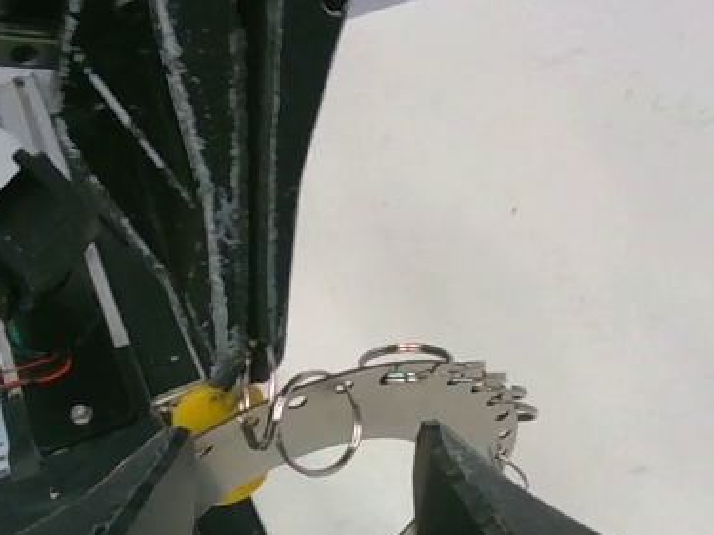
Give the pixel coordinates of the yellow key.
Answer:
(202,410)

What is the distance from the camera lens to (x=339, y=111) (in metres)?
0.731

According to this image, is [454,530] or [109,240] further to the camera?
[109,240]

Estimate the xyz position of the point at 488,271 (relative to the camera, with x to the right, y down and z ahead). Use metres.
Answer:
(0.096, 0.004, 0.614)

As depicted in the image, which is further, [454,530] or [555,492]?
[555,492]

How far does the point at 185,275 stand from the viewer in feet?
0.587

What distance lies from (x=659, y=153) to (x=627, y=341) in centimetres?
19.4

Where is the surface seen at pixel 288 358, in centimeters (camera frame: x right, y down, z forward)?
(-4.8, 6.4, 56.7)

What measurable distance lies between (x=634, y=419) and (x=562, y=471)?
0.063 metres

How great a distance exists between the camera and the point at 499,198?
66.1cm

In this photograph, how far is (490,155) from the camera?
0.693 meters

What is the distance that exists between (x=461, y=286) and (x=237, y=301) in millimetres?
450

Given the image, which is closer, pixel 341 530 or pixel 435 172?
pixel 341 530

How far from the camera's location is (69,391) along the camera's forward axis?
547 mm

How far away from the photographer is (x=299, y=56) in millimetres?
168

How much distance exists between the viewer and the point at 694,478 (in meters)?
0.507

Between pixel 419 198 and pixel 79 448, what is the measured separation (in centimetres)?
32.1

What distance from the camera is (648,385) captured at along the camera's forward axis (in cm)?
54.9
